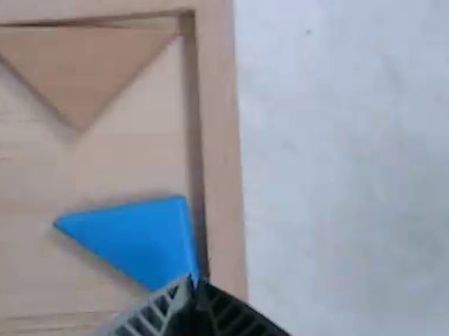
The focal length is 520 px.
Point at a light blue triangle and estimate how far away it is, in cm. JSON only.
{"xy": [138, 241], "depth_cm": 13.4}
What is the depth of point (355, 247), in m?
0.143
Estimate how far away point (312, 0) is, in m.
0.128
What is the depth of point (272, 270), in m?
0.143
